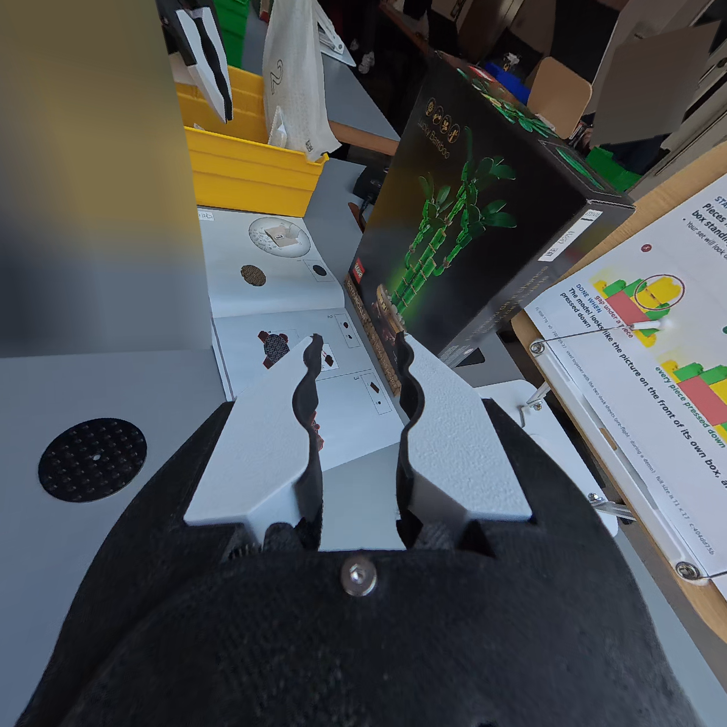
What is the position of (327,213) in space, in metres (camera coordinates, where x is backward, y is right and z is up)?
(-0.533, -0.063, 0.262)

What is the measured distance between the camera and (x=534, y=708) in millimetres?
38

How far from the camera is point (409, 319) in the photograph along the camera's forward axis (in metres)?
0.33

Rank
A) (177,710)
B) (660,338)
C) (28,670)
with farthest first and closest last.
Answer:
(660,338) > (28,670) > (177,710)

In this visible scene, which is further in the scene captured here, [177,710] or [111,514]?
[111,514]

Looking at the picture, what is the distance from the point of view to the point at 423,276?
297mm

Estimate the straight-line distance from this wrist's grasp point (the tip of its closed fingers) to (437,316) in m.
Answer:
0.16

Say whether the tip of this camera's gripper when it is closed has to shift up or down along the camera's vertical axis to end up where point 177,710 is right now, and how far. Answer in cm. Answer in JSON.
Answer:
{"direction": "down", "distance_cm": 5.6}

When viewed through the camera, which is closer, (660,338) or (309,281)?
(660,338)

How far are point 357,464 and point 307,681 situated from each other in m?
0.28

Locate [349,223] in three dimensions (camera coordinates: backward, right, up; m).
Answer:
(-0.544, -0.025, 0.250)

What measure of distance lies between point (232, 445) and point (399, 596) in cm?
5.3

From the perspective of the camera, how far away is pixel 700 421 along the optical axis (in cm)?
22.9

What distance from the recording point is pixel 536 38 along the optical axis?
152.69 inches

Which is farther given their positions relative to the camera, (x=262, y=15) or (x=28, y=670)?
(x=262, y=15)

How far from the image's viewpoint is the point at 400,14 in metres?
2.22

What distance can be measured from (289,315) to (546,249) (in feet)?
0.92

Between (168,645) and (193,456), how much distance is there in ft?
0.13

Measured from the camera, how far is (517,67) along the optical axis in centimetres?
230.5

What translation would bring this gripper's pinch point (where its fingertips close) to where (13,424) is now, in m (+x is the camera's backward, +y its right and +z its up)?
(-0.076, -0.261, -0.059)

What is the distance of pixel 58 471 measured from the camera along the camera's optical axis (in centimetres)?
22.2

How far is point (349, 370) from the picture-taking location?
0.37 m

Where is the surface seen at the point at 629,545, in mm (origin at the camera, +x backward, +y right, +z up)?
(-386, 336, -230)

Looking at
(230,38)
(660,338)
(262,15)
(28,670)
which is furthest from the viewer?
(262,15)

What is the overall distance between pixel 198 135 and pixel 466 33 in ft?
20.40

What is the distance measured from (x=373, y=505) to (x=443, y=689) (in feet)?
0.91

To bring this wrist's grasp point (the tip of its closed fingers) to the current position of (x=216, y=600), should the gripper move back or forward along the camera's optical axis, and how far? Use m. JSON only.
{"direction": "back", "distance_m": 0.106}
